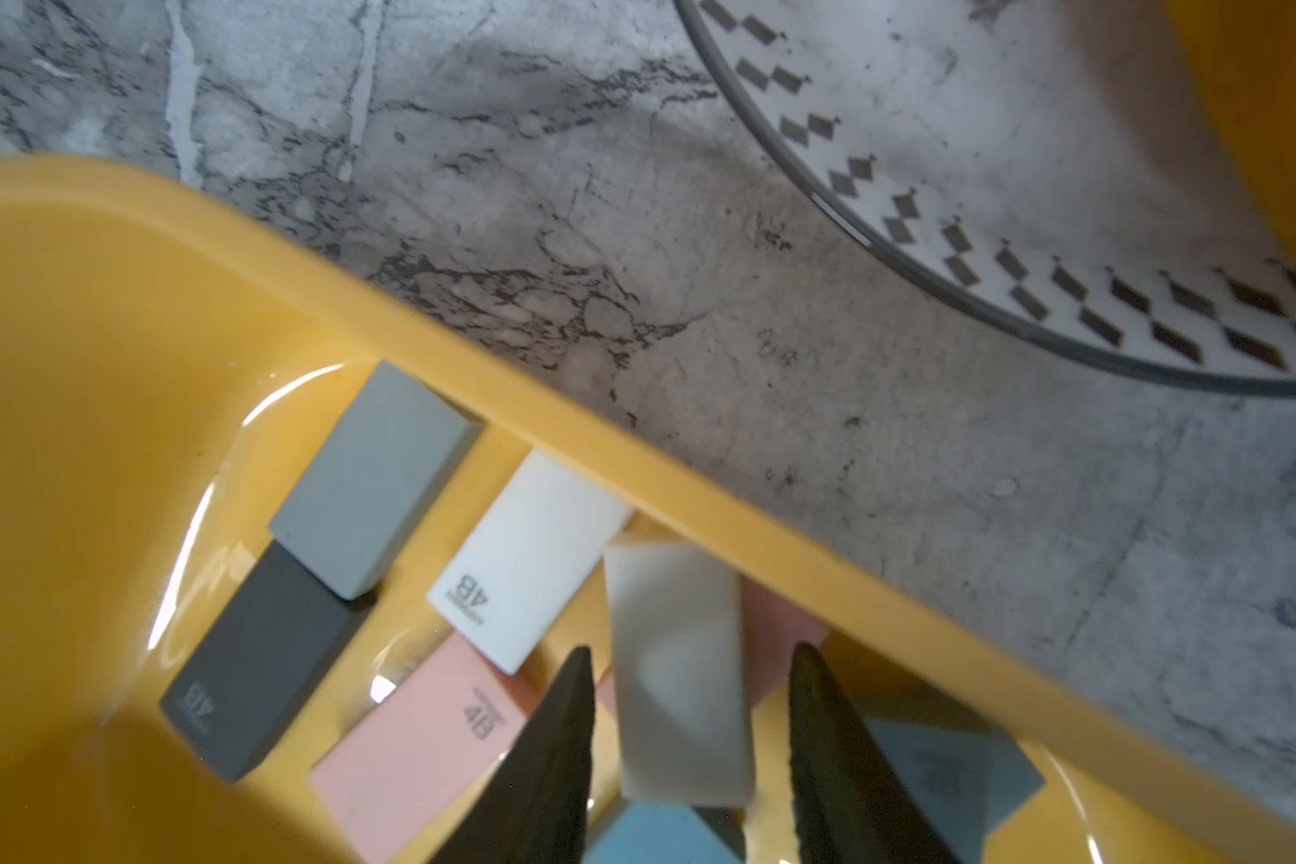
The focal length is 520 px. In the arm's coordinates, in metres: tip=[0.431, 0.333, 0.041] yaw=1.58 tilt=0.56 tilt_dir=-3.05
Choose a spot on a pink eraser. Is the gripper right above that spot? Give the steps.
Pink eraser: pixel (773, 631)
Where the gripper would land: (697, 682)
Error right in the picture ≈ 0.015 m
Error up in the picture ≈ 0.006 m
Picture right, in the arm's axes = (cos(yaw), sin(yaw)) = (cos(1.58), sin(1.58)) = (-0.009, 1.000)
Picture up, in the arm's axes = (-sin(yaw), cos(yaw)) = (-1.000, -0.009)
Move = error right * picture right + error up * picture up = 0.015 * (-0.009, 1.000) + 0.006 * (-1.000, -0.009) = (-0.006, 0.015) m
New position = tip + move = (0.431, 0.333) + (-0.006, 0.015) = (0.425, 0.348) m
Distance to move = sqrt((-0.006)^2 + 0.015^2) = 0.016 m
Lined up (within 0.02 m)? 0.016 < 0.02, so yes
